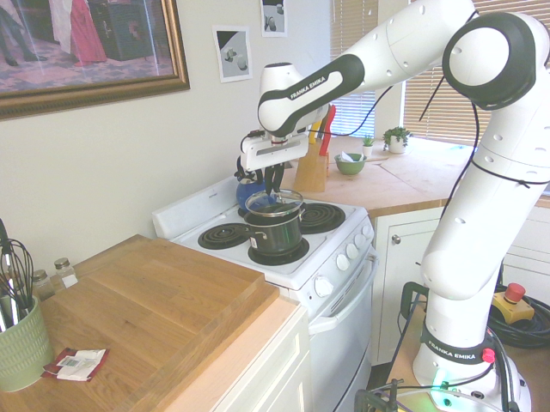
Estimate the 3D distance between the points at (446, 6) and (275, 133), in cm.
36.6
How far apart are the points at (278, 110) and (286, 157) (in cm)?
24.6
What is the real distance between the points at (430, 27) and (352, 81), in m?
0.139
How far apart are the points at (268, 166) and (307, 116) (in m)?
0.221
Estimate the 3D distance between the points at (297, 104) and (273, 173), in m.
0.298
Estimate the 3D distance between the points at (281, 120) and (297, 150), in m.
0.247
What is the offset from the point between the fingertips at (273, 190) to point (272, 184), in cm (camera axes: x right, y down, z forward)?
-0.2, -1.8, -3.0
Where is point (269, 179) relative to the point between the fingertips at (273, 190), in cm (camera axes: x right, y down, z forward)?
-1.2, -3.0, -3.5
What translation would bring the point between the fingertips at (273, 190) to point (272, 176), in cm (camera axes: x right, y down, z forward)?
-0.2, -3.8, -4.4
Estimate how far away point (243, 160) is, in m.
0.874
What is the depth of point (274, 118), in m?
0.707
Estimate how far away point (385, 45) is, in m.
0.573
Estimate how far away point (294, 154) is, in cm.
94.5
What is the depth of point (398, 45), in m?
0.559
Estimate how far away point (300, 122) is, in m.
0.729
